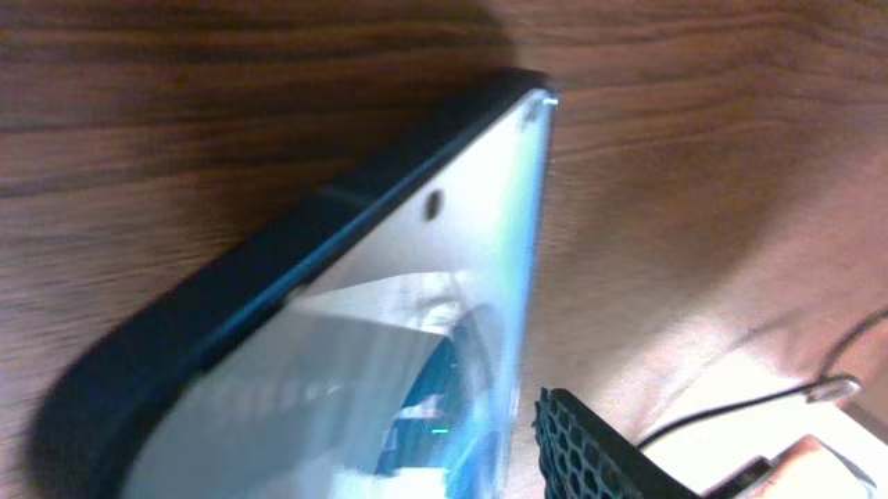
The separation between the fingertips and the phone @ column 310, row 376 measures 1.3in.
